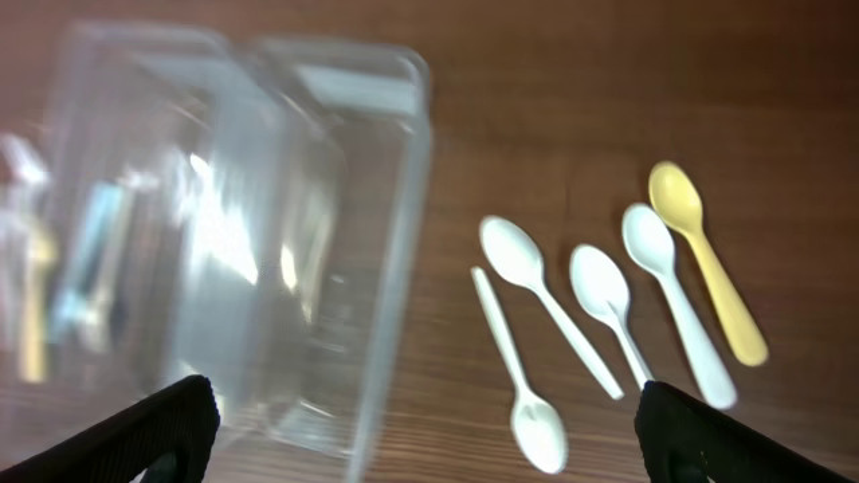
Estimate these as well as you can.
**Question:** To blur out the white spoon at (648,242) for privacy, which half of the image can stay sharp, left or right?
[A] right
[B] left
**Answer:** B

**Question:** Looking at this photo's reflection in a mirror, which side of the picture is the yellow spoon at (675,199) on, left or right?
[A] left
[B] right
**Answer:** A

